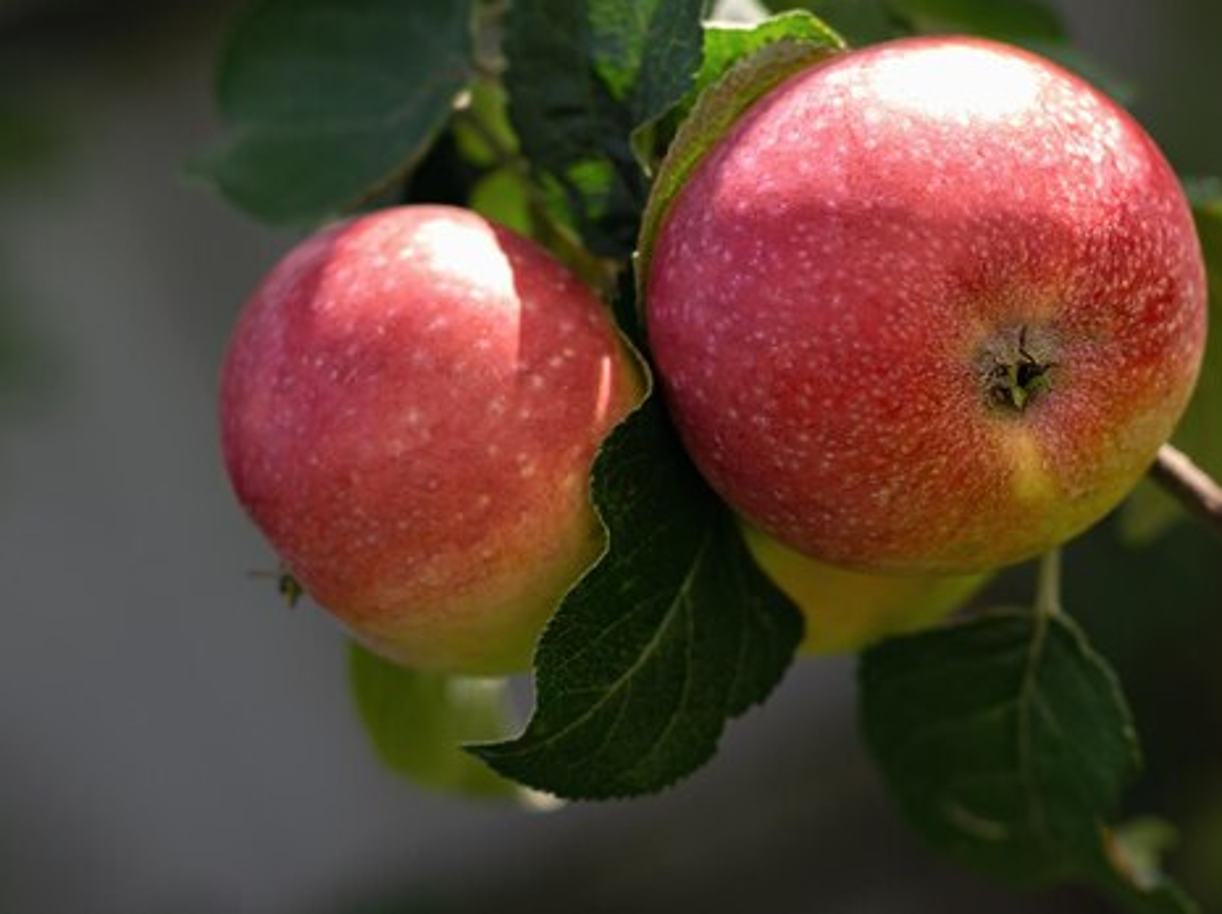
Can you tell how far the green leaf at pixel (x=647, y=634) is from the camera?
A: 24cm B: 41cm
B

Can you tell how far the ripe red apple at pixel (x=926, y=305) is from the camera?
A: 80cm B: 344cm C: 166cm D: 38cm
D

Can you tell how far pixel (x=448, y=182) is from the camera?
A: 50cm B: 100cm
A

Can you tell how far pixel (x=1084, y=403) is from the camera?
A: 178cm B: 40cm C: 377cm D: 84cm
B

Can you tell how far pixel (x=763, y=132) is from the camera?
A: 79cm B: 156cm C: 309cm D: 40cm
D

